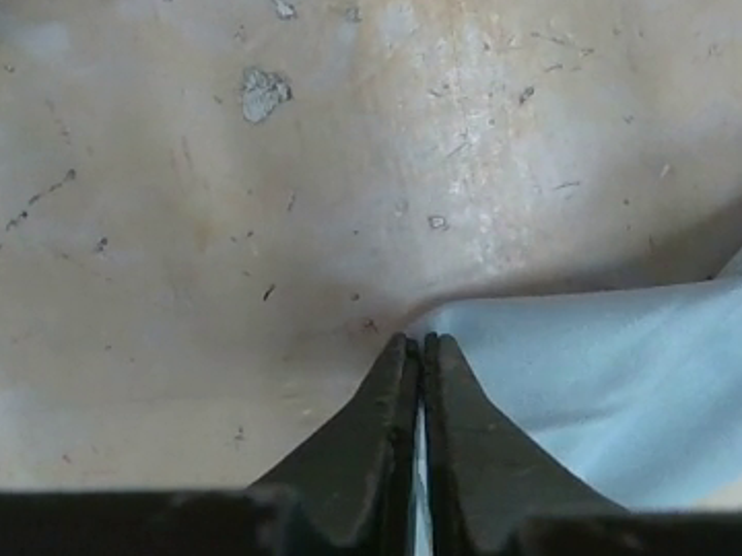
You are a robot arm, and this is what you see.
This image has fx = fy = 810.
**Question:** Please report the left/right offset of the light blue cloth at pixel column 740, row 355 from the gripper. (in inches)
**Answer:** 2.7 right

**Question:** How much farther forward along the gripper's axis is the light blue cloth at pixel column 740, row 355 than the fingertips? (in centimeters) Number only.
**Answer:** 1.6

